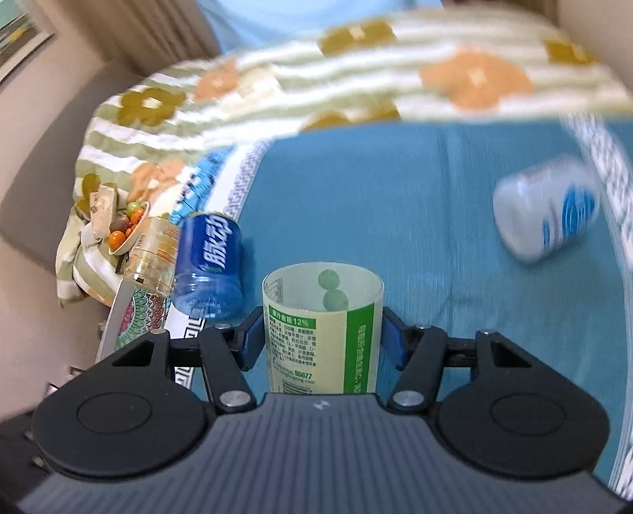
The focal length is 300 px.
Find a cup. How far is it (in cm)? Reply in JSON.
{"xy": [326, 293], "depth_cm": 14.4}
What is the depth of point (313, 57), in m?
0.839
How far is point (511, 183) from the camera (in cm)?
17.4
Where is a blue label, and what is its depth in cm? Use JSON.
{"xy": [216, 234], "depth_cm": 25.8}
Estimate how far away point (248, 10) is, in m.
1.113
